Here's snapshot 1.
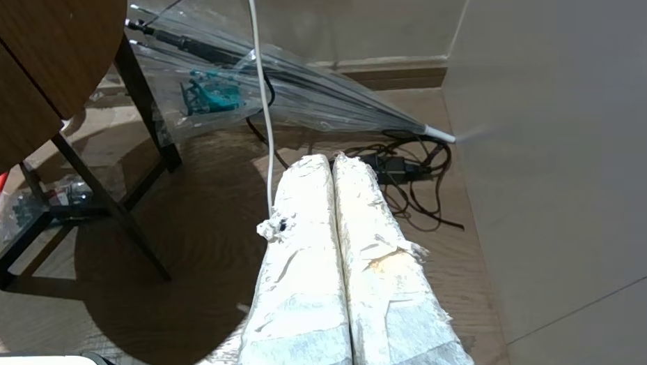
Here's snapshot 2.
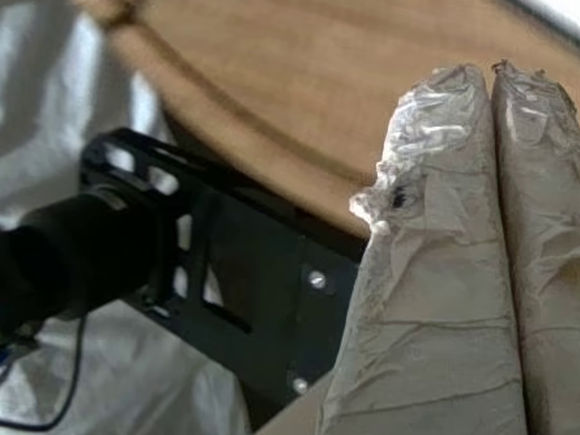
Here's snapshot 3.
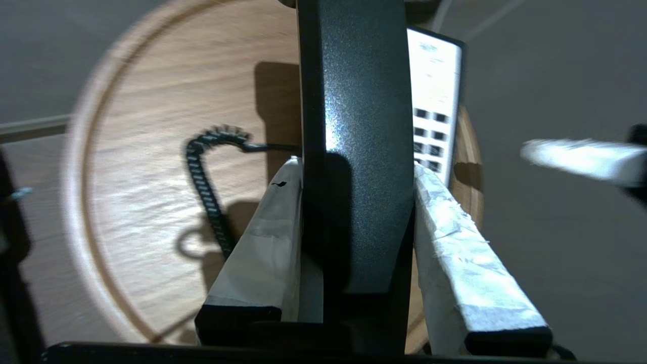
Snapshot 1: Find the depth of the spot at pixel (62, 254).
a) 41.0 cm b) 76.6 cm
b) 76.6 cm
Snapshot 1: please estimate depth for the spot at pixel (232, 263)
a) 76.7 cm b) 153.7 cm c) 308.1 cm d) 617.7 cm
a) 76.7 cm
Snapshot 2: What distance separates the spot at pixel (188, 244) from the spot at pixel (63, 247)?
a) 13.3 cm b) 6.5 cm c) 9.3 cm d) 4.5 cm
c) 9.3 cm
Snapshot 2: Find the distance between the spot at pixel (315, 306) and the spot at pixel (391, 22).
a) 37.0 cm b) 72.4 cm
a) 37.0 cm
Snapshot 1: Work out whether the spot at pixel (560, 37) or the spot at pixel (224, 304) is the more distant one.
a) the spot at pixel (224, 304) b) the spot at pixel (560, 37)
a) the spot at pixel (224, 304)
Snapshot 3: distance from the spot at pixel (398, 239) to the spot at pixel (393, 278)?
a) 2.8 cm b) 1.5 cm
b) 1.5 cm
